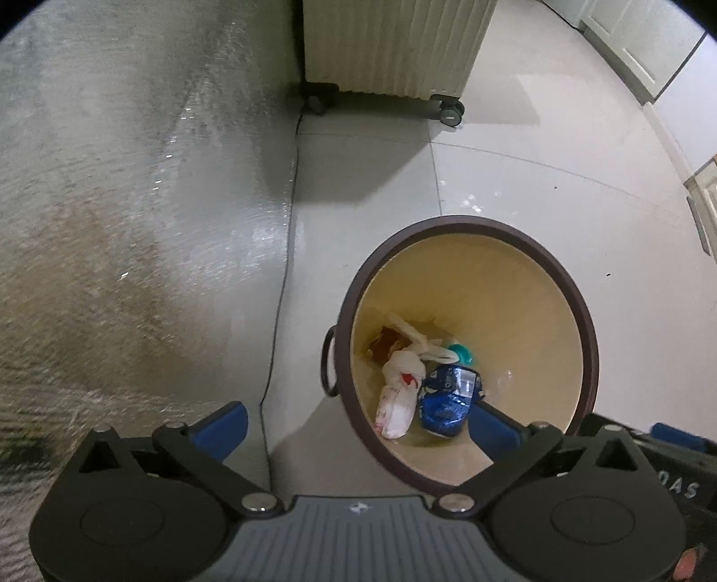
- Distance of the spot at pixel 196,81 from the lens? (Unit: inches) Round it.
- approx. 6 inches
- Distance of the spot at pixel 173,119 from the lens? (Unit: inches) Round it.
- approx. 6 inches
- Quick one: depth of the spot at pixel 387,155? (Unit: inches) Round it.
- approx. 24 inches
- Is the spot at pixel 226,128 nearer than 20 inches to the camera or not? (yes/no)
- yes
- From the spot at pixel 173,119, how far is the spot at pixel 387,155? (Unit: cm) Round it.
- approx. 55 centimetres
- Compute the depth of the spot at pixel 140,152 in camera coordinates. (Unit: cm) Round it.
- approx. 12 centimetres
